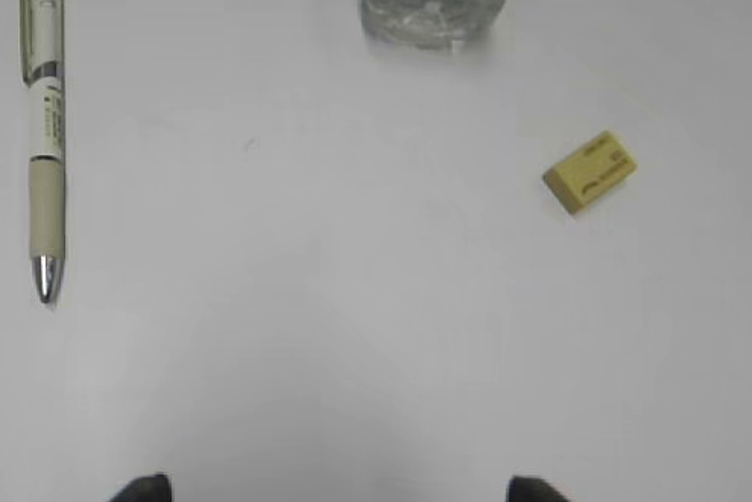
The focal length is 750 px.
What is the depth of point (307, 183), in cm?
30.3
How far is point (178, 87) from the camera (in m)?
0.303
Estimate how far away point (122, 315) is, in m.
0.279
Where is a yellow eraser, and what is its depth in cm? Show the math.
Position in the image: (602, 163)
Edge pixels: (556, 195), (624, 148)
Size in pixels = sqrt((624 - 556)^2 + (195 - 148)^2) = 83 px
True size: about 3.4 cm
Depth = focal length * true size / size in pixels = 750 * 3.4 / 83 = 30.7 cm
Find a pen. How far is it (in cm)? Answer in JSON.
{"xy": [35, 38], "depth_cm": 29.1}
